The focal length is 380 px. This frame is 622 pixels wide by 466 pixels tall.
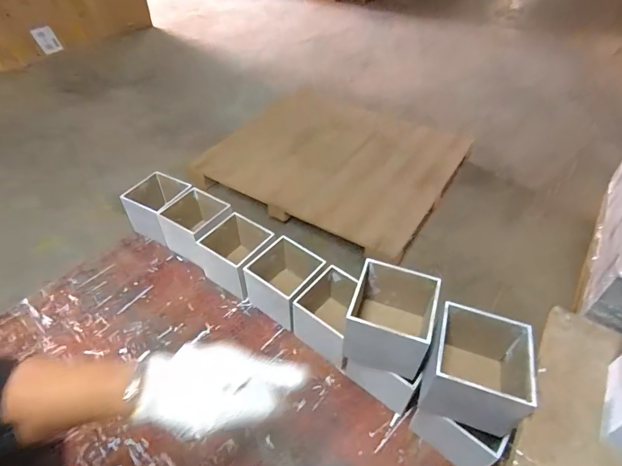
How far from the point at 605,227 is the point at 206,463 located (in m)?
1.558

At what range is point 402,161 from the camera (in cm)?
188.0

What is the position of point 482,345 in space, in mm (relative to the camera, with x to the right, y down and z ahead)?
(258, 169, 569)

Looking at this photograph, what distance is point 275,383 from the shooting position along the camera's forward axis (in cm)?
36.4

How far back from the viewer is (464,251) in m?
1.577

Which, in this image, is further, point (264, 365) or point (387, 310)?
point (387, 310)

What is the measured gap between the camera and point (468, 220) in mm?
1619

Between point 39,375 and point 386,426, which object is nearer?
point 39,375

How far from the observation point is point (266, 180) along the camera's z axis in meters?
1.804

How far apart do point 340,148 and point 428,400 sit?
4.905ft

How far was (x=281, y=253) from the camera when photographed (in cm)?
78.3

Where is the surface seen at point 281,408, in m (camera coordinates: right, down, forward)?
(-0.049, 0.294, 0.632)

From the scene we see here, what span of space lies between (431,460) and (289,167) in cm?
146.1

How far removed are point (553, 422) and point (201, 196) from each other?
30.26 inches

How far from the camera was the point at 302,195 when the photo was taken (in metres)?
1.711

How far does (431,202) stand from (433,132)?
2.243 ft

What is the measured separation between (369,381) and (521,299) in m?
0.961

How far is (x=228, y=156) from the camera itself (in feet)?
6.176

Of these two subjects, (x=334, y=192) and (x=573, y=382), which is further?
(x=334, y=192)

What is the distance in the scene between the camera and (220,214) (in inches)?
31.43

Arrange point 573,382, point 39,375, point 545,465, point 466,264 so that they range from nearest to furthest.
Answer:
point 39,375 → point 545,465 → point 573,382 → point 466,264

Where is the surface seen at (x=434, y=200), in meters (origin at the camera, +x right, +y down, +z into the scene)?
(0.531, -0.141, 1.637)

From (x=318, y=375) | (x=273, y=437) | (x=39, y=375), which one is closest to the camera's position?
(x=39, y=375)
